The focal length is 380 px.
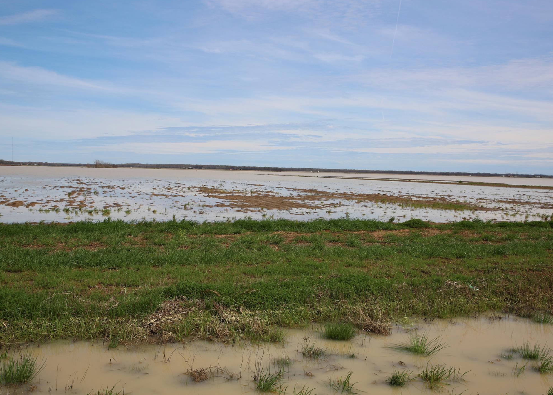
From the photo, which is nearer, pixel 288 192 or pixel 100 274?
pixel 100 274

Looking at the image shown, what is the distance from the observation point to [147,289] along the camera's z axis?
6935 mm

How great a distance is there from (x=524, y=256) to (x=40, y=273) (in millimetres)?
12357

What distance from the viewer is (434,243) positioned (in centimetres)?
1254

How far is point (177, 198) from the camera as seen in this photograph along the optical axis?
99.6 ft

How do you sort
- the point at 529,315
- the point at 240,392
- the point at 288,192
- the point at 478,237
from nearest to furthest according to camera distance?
the point at 240,392 < the point at 529,315 < the point at 478,237 < the point at 288,192

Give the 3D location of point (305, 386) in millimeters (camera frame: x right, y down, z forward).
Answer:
(344, 2287, 4633)

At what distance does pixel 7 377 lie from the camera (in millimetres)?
4367

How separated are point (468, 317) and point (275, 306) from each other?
3588 mm

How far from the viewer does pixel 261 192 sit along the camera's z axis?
38771mm

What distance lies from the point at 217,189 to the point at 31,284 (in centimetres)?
3392

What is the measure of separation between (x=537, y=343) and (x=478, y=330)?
83 centimetres

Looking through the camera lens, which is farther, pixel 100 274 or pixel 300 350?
pixel 100 274

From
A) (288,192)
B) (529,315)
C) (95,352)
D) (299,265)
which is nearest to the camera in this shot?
(95,352)

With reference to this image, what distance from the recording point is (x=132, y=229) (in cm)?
1320

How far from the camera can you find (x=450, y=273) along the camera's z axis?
8961 millimetres

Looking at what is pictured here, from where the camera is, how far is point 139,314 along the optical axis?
613 centimetres

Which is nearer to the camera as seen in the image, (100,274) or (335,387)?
(335,387)

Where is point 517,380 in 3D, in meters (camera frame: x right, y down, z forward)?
(3.09, 2.34, 4.95)

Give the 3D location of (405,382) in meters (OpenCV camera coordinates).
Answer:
(1.61, 2.31, 4.79)

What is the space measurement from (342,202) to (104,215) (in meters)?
17.9

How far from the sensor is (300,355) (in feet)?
17.9

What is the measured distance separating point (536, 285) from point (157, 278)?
26.8 ft
